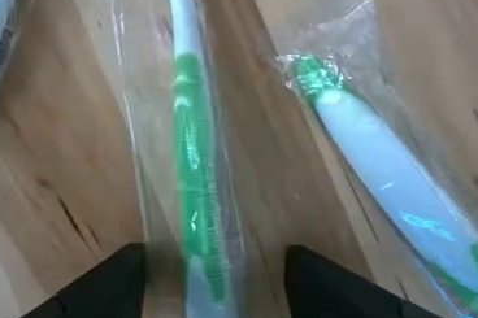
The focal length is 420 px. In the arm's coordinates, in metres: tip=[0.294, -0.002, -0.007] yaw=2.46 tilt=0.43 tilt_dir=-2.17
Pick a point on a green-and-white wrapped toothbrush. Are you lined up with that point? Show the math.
Green-and-white wrapped toothbrush: pixel (196, 221)
Where the gripper would land: (218, 271)
Error right in the image: about -0.005 m
Error up in the image: about 0.013 m
Image right, in the arm's axes = (cos(yaw), sin(yaw)) = (cos(2.46), sin(2.46)) = (-0.777, 0.630)
Image up, in the arm's axes = (-sin(yaw), cos(yaw)) = (-0.630, -0.777)
Move = error right * image right + error up * image up = -0.005 * (-0.777, 0.630) + 0.013 * (-0.630, -0.777) = (-0.004, -0.013) m
Target = tip + move = (0.294, -0.002) + (-0.004, -0.013) = (0.290, -0.015) m
Distance to move = sqrt((-0.004)^2 + (-0.013)^2) = 0.014 m
Lined up (within 0.02 m)? 0.014 < 0.02, so yes
